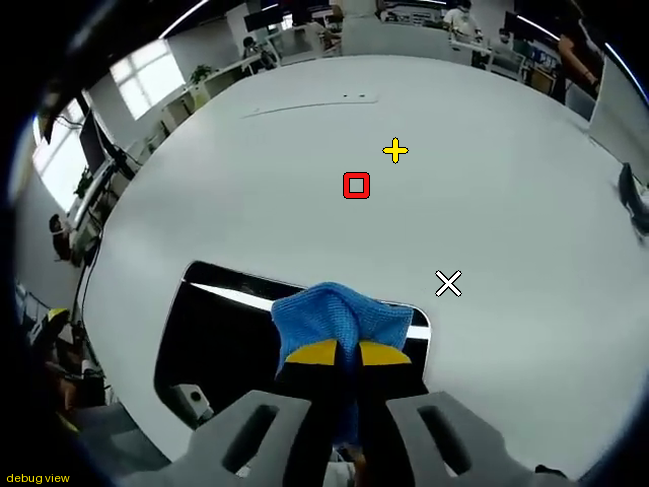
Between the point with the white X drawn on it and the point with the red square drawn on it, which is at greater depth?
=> the point with the red square drawn on it
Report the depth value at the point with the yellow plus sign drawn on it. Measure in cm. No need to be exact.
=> 23 centimeters
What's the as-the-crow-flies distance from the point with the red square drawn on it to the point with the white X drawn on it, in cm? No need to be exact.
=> 13 centimeters
